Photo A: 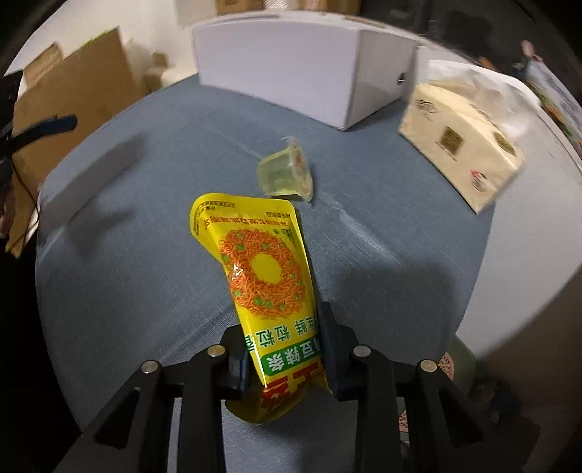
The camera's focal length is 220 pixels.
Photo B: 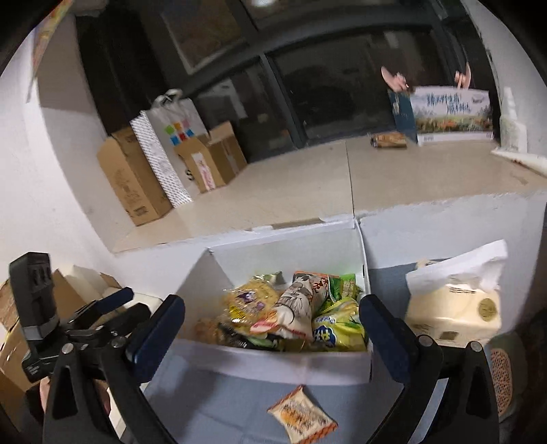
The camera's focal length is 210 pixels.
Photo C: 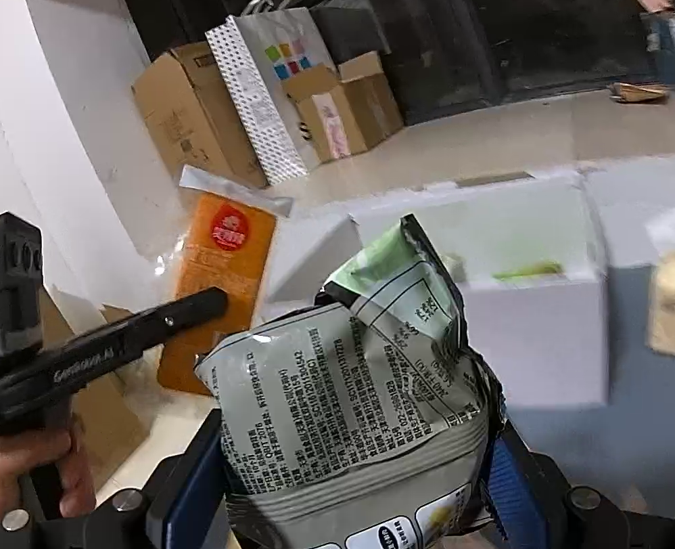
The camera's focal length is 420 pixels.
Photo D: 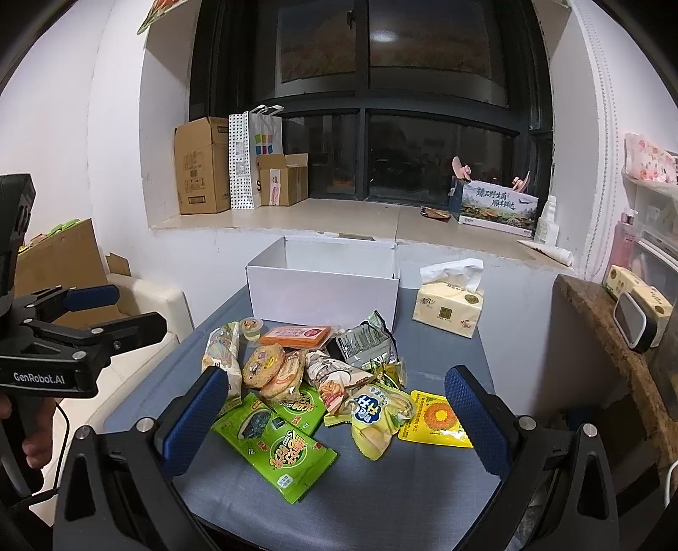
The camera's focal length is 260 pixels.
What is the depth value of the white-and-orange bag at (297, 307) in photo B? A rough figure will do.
245 mm
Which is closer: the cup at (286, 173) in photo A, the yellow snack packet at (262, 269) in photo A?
the yellow snack packet
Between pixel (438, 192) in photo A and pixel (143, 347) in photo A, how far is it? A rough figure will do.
289 mm
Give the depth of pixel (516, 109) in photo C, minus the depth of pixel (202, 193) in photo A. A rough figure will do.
569 mm
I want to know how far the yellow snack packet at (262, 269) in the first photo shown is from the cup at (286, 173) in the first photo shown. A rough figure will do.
75 mm
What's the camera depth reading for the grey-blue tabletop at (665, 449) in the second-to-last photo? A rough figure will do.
201 mm
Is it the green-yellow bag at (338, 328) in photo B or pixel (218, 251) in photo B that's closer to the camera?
the green-yellow bag at (338, 328) in photo B
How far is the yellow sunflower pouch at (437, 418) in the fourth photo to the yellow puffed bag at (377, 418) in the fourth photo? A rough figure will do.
97 mm
